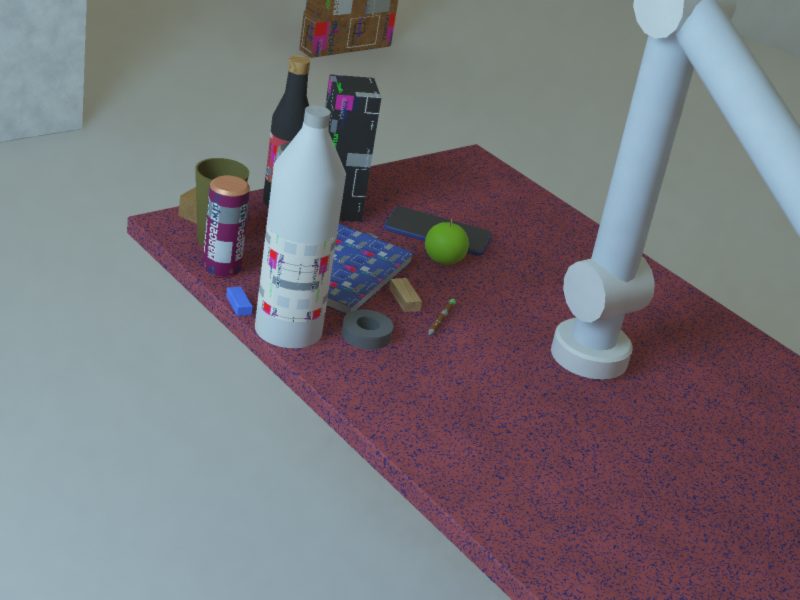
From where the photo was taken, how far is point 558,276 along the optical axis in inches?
78.17

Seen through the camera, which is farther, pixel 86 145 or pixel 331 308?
pixel 86 145

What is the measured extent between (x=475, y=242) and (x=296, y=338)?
41.2 centimetres

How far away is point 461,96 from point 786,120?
2.83 meters

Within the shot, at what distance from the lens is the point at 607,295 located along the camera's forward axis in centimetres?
169.5

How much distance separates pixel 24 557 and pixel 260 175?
1.53 meters

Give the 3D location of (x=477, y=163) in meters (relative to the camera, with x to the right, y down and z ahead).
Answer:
(0.130, -0.230, 2.270)

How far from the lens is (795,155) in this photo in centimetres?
140.5

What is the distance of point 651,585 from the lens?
4.745 ft

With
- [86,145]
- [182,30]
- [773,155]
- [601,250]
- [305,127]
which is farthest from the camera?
[182,30]

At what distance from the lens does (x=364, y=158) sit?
1.98 meters

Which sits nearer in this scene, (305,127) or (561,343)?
(305,127)

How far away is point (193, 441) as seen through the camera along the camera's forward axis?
258.0 centimetres

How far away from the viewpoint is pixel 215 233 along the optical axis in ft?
5.90

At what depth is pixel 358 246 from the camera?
6.356 ft

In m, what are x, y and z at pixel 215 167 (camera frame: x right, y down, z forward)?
(-0.259, -0.186, 1.893)

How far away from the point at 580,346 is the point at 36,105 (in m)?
2.17
